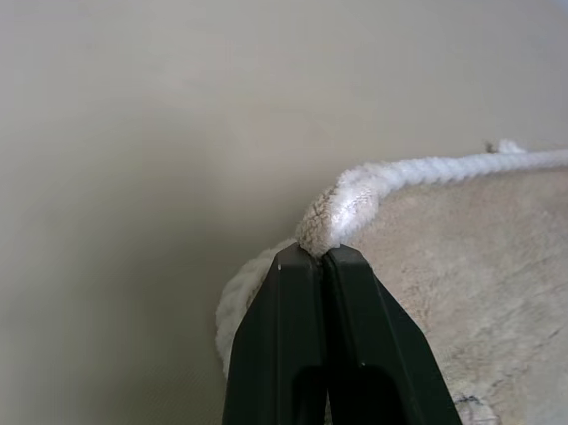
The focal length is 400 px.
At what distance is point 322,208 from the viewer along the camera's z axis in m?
0.092

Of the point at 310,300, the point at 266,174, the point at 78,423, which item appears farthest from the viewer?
the point at 266,174

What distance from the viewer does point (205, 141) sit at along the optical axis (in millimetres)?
164

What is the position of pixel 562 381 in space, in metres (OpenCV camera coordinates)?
(0.091, 0.055, 0.129)

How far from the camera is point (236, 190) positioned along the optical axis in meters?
0.154

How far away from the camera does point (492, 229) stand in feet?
0.501

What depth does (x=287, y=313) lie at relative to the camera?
64 millimetres

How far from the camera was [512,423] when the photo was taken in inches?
4.42

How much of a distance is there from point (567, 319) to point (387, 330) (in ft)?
0.395

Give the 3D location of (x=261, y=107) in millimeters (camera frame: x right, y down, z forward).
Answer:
(-11, -50, 187)

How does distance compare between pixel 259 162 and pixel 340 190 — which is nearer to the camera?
pixel 340 190

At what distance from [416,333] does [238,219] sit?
0.090m

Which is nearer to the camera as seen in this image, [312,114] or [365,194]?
[365,194]

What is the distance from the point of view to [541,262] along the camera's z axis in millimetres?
157

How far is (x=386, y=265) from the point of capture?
11.8cm

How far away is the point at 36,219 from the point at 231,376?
9.8 cm

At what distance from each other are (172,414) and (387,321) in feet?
0.225

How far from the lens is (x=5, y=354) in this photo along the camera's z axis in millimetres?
100

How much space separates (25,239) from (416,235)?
0.123 m

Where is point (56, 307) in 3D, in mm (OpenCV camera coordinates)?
(-66, 28, 110)

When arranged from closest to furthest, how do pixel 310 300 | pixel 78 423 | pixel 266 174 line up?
1. pixel 310 300
2. pixel 78 423
3. pixel 266 174

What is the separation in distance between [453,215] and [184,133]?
0.109m

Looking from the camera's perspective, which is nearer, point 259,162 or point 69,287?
point 69,287
